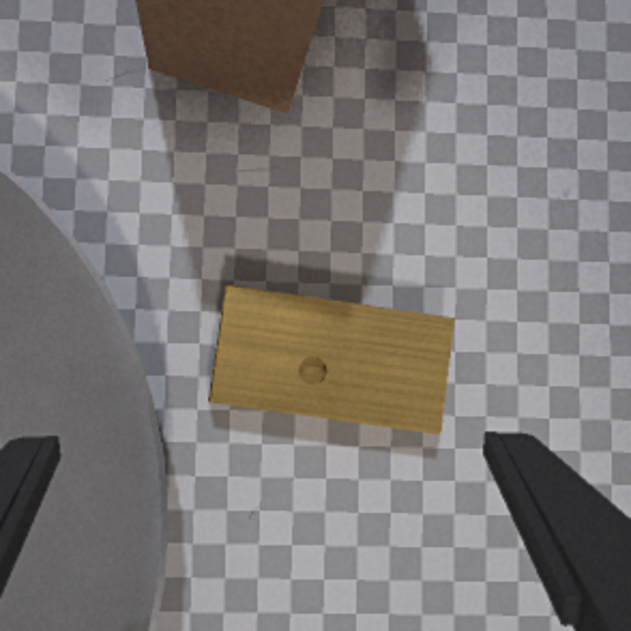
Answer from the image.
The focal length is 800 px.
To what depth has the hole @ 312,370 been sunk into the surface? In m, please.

~0.004 metres.

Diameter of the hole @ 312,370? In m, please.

~0.008 metres.

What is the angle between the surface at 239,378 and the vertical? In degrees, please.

~90 degrees.

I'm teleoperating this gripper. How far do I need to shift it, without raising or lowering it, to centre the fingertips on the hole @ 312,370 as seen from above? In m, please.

~0.022 metres.

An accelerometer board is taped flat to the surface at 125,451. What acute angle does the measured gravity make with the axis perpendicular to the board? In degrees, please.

~32 degrees.

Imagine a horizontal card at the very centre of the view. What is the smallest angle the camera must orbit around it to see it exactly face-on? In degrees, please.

~9 degrees.

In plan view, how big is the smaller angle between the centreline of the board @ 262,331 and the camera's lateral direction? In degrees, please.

~8 degrees.

